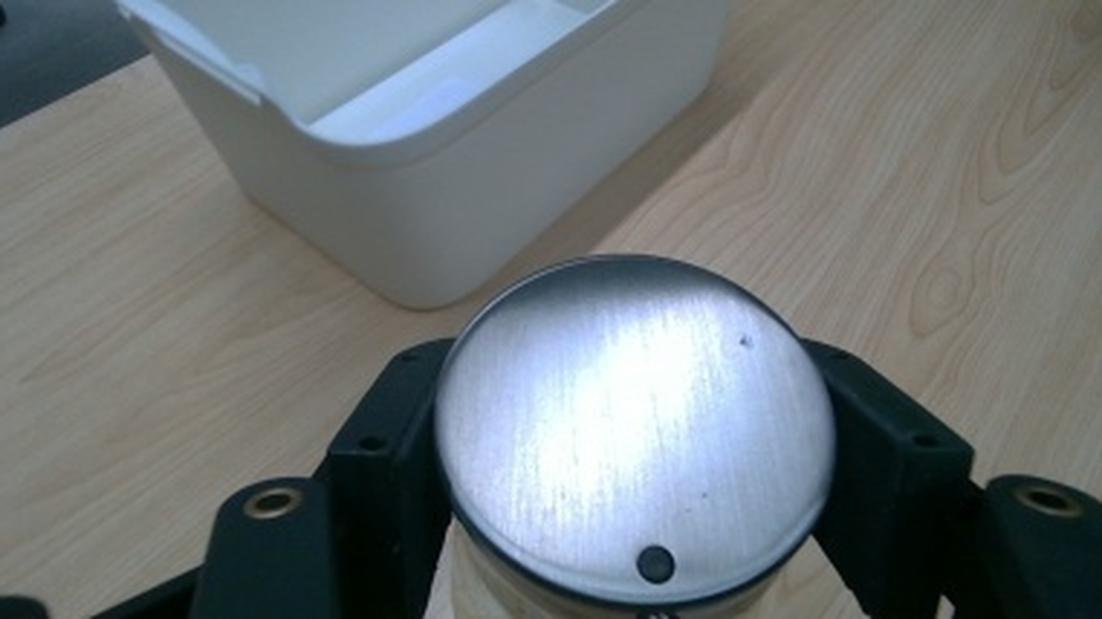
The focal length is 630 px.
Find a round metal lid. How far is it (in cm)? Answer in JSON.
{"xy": [634, 415], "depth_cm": 7.6}
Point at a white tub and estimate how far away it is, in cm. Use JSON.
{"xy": [415, 151], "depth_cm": 20.4}
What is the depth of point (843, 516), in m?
0.08
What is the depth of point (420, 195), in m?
0.22
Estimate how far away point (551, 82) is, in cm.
23.7
